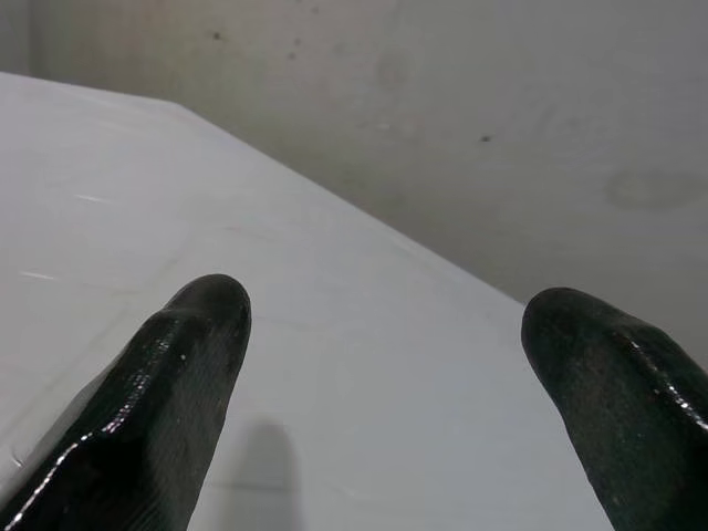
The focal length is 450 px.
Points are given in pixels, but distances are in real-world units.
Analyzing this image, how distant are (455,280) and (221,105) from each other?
63.3cm

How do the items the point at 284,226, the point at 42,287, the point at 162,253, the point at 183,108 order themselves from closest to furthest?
the point at 42,287
the point at 162,253
the point at 284,226
the point at 183,108

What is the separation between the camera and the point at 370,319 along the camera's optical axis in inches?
11.34

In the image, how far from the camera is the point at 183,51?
2.776 ft

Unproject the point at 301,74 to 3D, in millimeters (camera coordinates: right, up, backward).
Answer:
(-102, 337, -784)

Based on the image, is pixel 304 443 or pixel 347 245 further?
pixel 347 245

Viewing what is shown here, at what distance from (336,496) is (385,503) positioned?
0.02 metres

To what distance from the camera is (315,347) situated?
240 millimetres

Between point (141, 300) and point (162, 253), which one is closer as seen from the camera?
point (141, 300)

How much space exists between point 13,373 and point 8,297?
53mm

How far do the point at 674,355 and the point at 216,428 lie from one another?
0.257 feet

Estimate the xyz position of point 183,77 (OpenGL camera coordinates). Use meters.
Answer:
(-0.339, 0.362, -0.853)

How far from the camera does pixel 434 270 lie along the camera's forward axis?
0.40 m

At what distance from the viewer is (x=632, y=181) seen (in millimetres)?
428

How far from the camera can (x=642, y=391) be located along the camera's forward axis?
6.6cm

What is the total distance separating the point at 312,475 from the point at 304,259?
0.631ft

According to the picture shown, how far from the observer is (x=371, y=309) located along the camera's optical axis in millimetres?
301

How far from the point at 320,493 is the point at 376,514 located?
2.2 centimetres

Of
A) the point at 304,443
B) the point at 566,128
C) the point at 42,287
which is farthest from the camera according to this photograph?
the point at 566,128

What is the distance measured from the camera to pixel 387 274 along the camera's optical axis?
0.36 metres

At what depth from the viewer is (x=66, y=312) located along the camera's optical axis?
0.20 meters

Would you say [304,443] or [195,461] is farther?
[304,443]

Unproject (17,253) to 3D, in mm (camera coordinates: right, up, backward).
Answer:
(-178, 6, -230)
